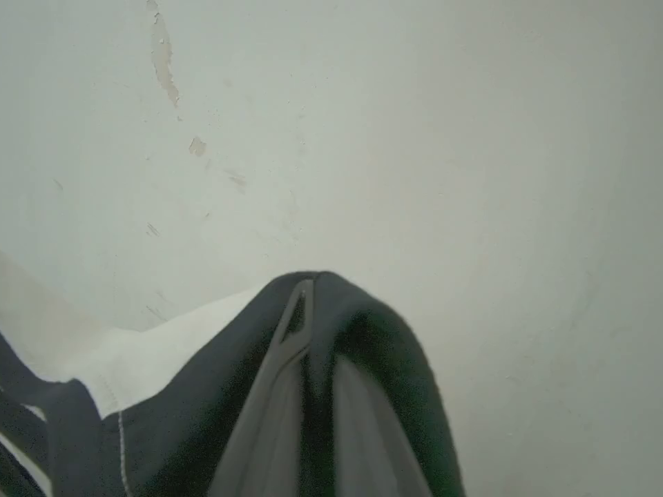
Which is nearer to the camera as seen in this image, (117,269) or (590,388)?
(590,388)

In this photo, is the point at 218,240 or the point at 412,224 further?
the point at 218,240

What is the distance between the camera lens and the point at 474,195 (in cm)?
26.2

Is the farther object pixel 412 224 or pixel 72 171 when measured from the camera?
pixel 72 171

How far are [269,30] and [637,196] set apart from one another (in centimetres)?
31.7

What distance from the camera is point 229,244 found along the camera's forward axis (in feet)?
1.046

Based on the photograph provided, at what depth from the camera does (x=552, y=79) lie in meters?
0.237

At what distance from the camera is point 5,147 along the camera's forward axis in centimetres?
41.3

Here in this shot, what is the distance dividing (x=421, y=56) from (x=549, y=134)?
0.365 feet

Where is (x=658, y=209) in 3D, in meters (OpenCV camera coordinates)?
(0.223, -0.027, 0.232)

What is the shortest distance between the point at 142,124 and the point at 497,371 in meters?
0.428

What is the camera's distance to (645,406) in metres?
0.260

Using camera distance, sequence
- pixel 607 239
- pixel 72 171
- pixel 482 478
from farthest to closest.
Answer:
pixel 72 171, pixel 482 478, pixel 607 239

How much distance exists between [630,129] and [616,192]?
43mm

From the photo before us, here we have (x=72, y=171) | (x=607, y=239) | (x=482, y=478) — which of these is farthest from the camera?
(x=72, y=171)

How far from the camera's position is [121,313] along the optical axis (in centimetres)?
35.5

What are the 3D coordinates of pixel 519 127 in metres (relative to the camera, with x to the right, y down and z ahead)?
(0.136, -0.088, 0.250)

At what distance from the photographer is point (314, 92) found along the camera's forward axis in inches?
11.94

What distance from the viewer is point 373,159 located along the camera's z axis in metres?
0.294

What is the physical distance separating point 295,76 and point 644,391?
1.249 feet

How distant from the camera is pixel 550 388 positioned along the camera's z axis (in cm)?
27.3

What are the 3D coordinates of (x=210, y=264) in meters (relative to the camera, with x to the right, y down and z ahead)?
(-0.114, 0.015, 0.319)

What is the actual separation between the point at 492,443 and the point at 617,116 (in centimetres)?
27.6
